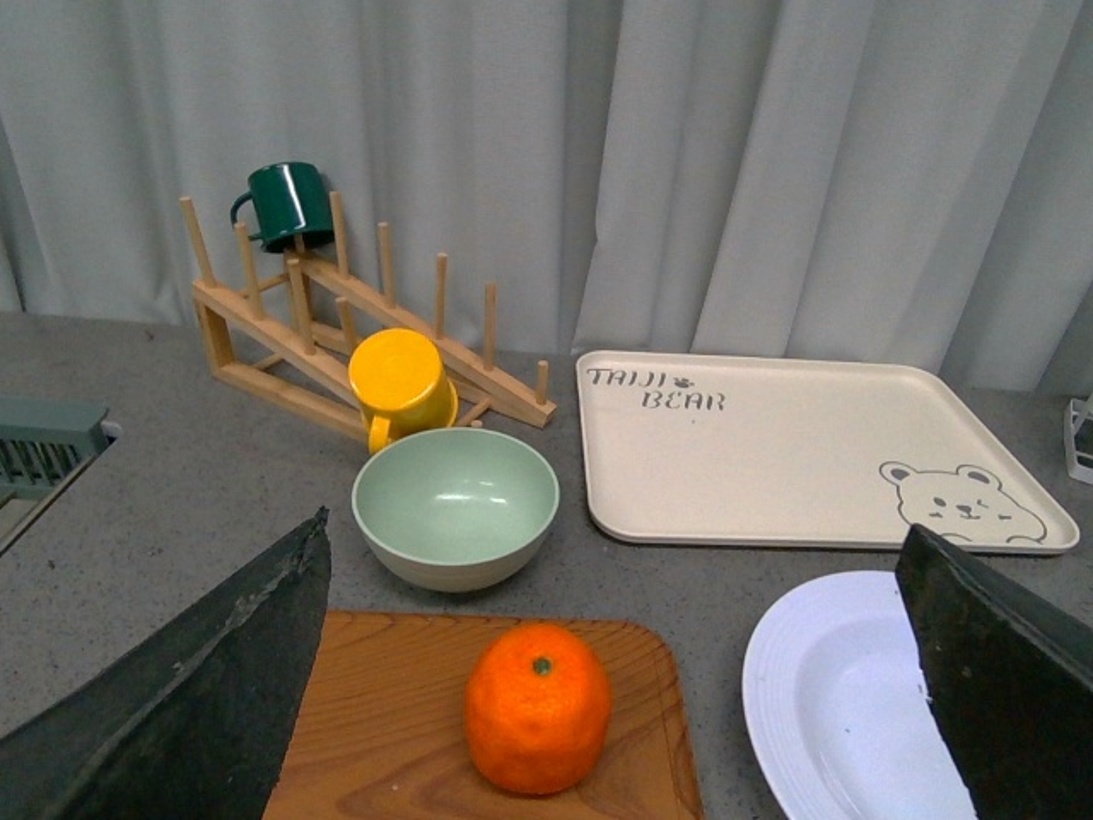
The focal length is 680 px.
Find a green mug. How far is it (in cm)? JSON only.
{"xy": [291, 197], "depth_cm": 65.3}
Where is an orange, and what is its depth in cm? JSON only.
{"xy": [537, 709], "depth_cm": 31.0}
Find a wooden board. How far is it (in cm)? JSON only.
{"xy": [378, 750], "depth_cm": 35.8}
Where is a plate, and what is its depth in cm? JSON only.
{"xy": [847, 743], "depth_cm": 38.0}
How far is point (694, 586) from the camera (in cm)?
48.1
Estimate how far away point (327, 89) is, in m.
0.62
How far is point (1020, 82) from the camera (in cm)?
58.2
